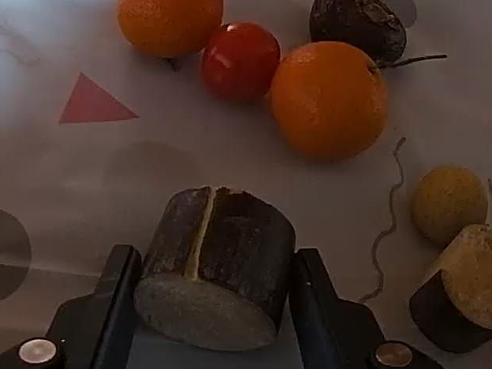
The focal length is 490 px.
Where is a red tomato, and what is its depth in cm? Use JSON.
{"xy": [240, 54], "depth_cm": 15.8}
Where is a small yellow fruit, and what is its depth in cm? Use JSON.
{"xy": [451, 200], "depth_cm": 13.9}
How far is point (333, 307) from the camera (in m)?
0.09
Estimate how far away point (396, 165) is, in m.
0.17
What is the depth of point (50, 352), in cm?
7.6
